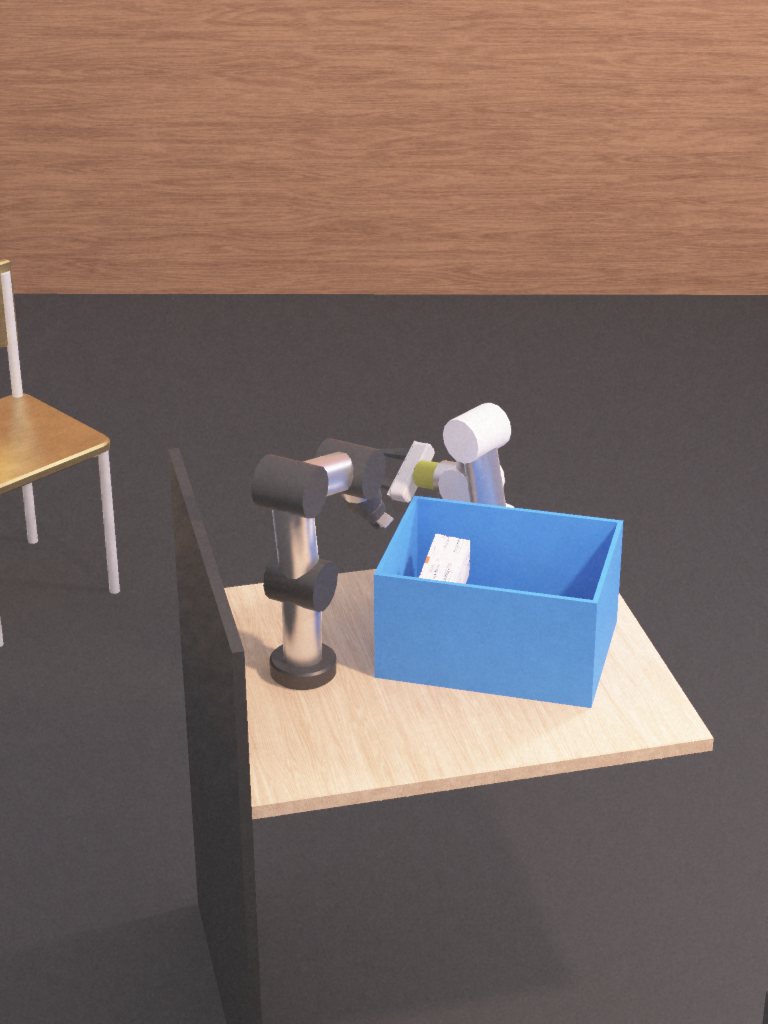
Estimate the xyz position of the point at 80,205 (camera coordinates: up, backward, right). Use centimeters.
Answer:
(108.6, -707.9, -107.5)

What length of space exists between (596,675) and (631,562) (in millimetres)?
2008

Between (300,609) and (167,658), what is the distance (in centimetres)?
165.2

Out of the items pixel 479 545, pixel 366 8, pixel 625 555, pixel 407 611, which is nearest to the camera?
pixel 407 611

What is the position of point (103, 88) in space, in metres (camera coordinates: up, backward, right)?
(1.456, -6.870, -0.964)

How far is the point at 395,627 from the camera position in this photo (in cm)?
358.7

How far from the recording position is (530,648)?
3536 millimetres

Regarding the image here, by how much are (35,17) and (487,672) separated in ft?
13.02

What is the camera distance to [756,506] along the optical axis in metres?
5.83

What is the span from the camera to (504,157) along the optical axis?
6.97m

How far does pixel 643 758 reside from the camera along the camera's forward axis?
3.47 meters

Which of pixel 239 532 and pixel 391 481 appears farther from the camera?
pixel 239 532

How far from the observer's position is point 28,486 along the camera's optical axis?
18.302ft

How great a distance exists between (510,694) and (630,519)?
7.385ft

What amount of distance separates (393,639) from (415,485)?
20.11 inches

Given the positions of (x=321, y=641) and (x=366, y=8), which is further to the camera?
(x=366, y=8)

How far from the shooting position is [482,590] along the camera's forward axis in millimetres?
3503

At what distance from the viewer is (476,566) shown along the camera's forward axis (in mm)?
3828

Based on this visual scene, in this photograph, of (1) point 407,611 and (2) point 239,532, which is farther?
(2) point 239,532

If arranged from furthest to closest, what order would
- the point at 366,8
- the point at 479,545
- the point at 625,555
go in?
the point at 366,8, the point at 625,555, the point at 479,545

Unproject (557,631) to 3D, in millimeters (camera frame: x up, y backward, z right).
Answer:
(-210, -3504, 304)

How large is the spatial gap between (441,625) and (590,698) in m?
0.29

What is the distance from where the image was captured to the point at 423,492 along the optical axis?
5919 mm
